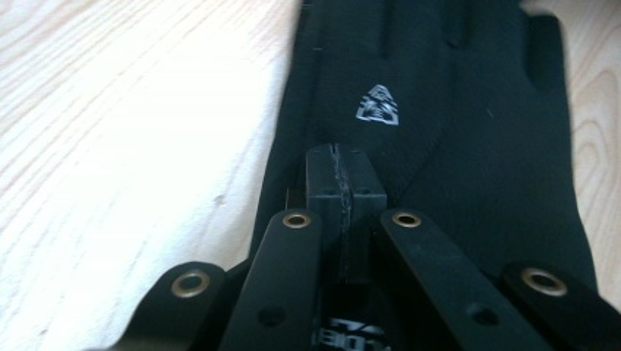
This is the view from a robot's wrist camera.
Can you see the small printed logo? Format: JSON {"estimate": true}
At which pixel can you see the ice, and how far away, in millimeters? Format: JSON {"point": null, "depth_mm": null}
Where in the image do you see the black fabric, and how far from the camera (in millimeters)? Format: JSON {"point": [440, 94], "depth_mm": 134}
